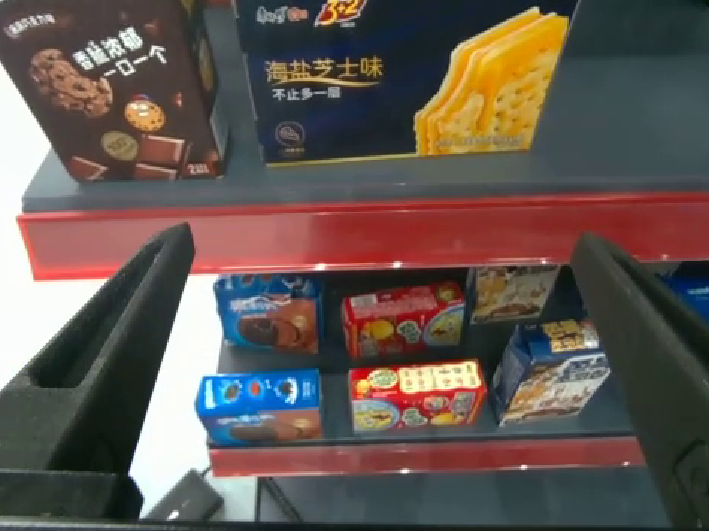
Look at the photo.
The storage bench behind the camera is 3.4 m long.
the depth at the blue cracker box at (411, 73)? (in centimeters) Answer in JSON.
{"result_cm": 24.3}

If you stretched a string from the surface at (438, 215) straight to the blue cracker box at (411, 73), how long would it be? (in centimeters) Answer in JSON.
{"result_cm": 7.5}

farther from camera: the surface at (436, 278) or the surface at (139, 106)? Answer in JSON.
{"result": "surface at (436, 278)"}

Range to the brown cookie box at (105, 81)? (in centimeters) Answer in JSON.
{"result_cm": 22.4}

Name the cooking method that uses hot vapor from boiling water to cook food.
Steaming

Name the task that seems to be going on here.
Picking or stocking shelf items

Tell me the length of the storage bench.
The storage bench is 3.4 m long.

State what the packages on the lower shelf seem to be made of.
They seem to be made of thin printed cardboard.

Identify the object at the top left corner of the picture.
A brown chocolate cookie box

